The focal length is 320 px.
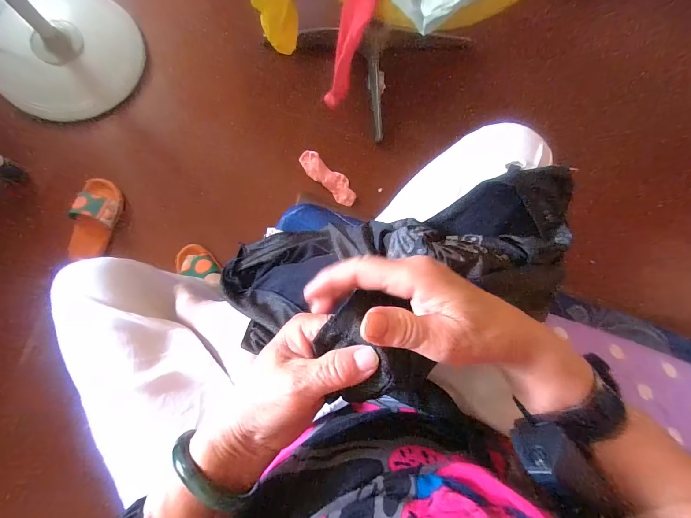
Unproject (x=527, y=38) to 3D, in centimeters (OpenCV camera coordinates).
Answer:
(44.2, -53.6, 78.2)

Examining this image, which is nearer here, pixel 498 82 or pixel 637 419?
pixel 637 419

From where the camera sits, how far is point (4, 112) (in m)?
1.246

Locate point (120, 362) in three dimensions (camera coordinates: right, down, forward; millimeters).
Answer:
(-236, 108, 337)

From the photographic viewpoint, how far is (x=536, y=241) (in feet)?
1.012

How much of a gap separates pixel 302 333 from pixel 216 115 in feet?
2.998

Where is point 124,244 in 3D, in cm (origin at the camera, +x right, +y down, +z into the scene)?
(-58.5, -3.8, 85.1)

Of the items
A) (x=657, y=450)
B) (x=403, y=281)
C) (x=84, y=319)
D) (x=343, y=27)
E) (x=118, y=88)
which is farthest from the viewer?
(x=118, y=88)

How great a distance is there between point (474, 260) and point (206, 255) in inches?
30.03

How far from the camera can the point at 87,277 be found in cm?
38.0

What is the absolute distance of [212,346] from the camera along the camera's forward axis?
381 mm

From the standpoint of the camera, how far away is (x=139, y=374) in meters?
0.336

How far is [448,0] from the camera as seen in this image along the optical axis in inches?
16.91

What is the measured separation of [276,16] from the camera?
1.997 ft

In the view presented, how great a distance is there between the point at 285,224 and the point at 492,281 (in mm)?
281

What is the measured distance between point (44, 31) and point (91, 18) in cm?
12.0

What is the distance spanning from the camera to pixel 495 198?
1.034ft

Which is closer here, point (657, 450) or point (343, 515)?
point (343, 515)

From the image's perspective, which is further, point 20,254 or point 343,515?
point 20,254

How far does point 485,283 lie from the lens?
28.7 cm

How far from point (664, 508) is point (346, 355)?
9.48 inches

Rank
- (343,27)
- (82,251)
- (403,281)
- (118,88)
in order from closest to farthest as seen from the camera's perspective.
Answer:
(403,281)
(343,27)
(82,251)
(118,88)

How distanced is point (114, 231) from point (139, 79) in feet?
1.451
